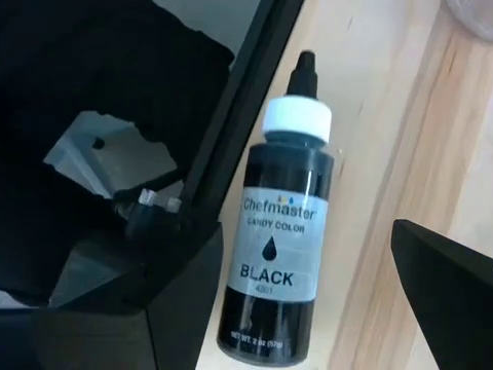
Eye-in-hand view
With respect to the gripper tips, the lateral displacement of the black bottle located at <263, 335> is 1.8 cm to the left.
